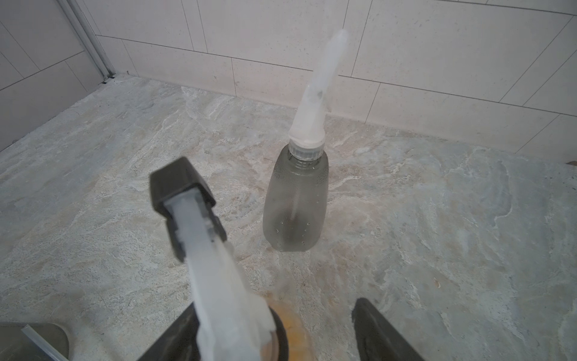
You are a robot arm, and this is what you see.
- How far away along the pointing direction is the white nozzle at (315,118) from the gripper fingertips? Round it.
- It's 9 centimetres.
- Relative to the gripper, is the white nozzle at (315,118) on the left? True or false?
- false
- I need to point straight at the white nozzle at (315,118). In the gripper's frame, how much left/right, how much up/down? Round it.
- Move the gripper 3 centimetres right and 7 centimetres up.
